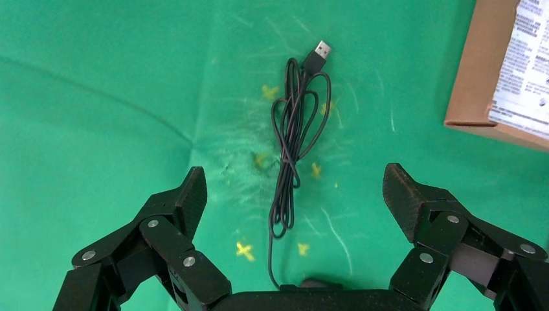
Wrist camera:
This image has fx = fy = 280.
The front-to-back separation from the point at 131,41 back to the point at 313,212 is 2.4 in.
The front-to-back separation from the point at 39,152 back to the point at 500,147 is 4.3 in.
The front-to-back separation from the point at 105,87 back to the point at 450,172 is 3.7 in.
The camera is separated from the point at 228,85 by 10.4 in.
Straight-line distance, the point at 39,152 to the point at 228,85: 6.7 in.
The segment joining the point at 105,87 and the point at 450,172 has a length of 14.8 in.
